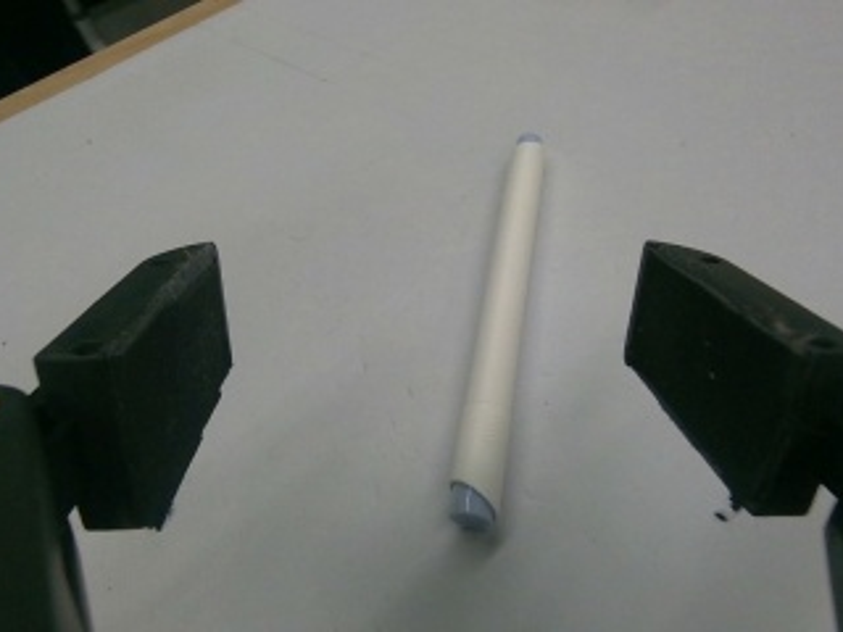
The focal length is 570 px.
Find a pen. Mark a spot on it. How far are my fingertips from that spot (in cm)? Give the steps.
Where the fingertips would meet: pixel (426, 291), depth ≈ 10.8 cm
Pen: pixel (496, 338), depth ≈ 16.7 cm
Ahead = object depth - fingertip depth = 16.7 - 10.8 = 5.9 cm
Right of the fingertips ≈ 2.3 cm
Down from the fingertips ≈ 1.1 cm
Straight-line distance = √(ahead² + right² + down²) = √(5.9² + 2.3² + 1.1²) = 6.4 cm
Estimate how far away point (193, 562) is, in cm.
14.7
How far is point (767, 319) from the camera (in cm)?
7.8
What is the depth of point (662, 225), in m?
0.192
